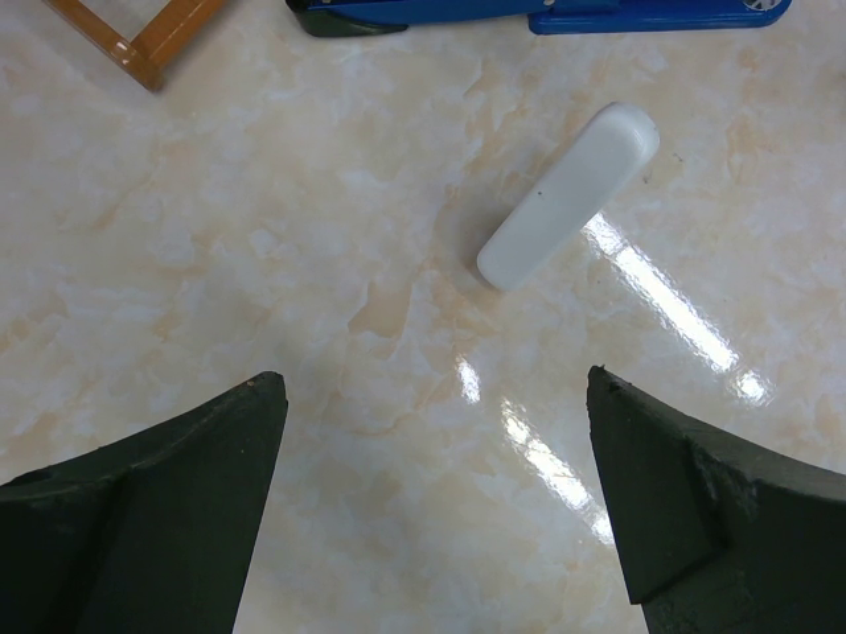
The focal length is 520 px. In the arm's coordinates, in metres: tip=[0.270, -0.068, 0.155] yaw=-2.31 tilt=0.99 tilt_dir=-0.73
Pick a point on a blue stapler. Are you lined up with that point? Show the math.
Blue stapler: pixel (327, 19)
Spot straight below the gripper: (442, 381)
Gap right in the image ≈ -0.062 m
Gap up in the image ≈ 0.200 m
Image right, in the arm's axes = (cos(yaw), sin(yaw)) = (cos(-2.31), sin(-2.31)) = (-0.674, -0.739)
Image up, in the arm's axes = (-sin(yaw), cos(yaw)) = (0.739, -0.674)
Move = gap right · image right + gap up · image up = -0.062 · (-0.674, -0.739) + 0.200 · (0.739, -0.674) = (0.190, -0.089) m
New position = tip + move = (0.270, -0.068) + (0.190, -0.089) = (0.460, -0.157) m
Length of the move = √(0.190² + (-0.089)²) = 0.210 m
Lined up (within 0.02 m)? 0.210 ≥ 0.02, so no
